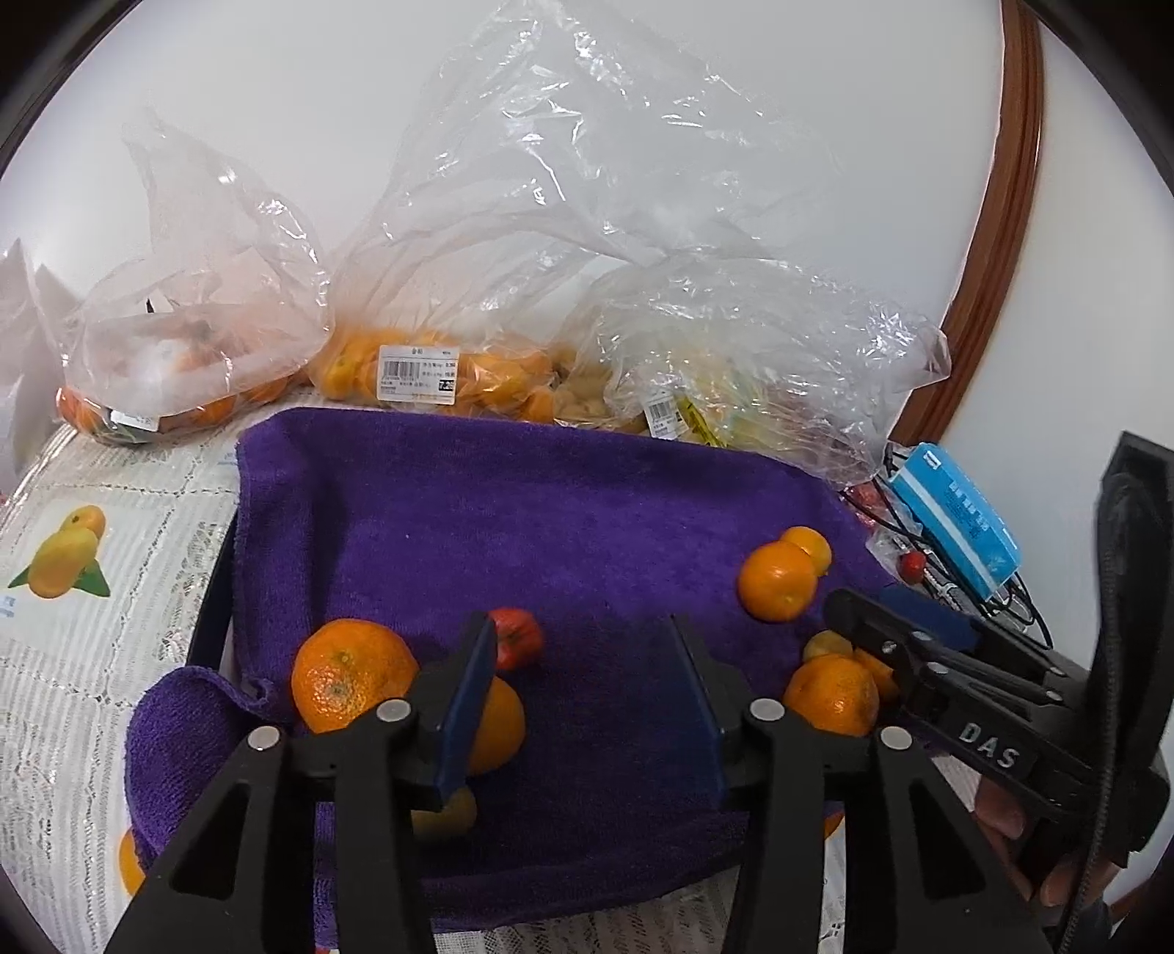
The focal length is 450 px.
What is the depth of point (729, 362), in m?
0.257
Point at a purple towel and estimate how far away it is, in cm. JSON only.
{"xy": [587, 514], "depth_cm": 24.2}
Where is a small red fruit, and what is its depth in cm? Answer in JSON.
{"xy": [518, 639], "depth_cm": 15.3}
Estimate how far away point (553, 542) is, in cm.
21.9
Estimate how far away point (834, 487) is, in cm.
28.8
